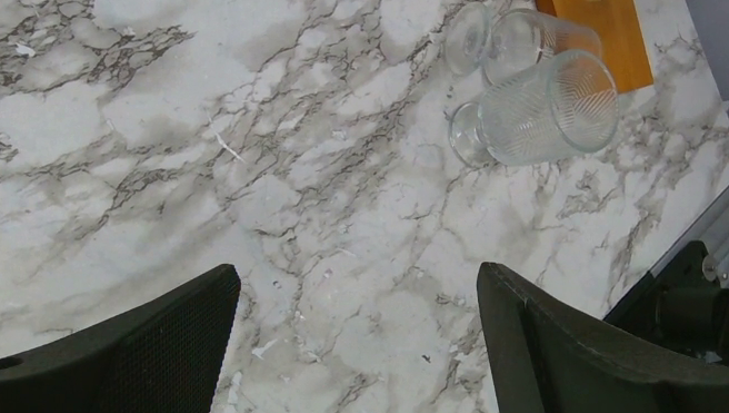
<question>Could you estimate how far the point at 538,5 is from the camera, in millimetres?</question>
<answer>Roughly 451 mm from the viewpoint.</answer>
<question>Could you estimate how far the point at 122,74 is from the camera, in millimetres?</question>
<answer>Roughly 296 mm from the viewpoint.</answer>
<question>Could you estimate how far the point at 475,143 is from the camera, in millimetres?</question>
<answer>Roughly 400 mm from the viewpoint.</answer>
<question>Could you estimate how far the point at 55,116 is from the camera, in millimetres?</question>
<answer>Roughly 278 mm from the viewpoint.</answer>
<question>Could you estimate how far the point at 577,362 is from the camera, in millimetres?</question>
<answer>Roughly 76 mm from the viewpoint.</answer>
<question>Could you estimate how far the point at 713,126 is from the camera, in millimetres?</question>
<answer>Roughly 573 mm from the viewpoint.</answer>
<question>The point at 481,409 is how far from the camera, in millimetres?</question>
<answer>Depth: 392 mm.</answer>
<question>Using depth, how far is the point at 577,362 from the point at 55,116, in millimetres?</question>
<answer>That's roughly 302 mm.</answer>
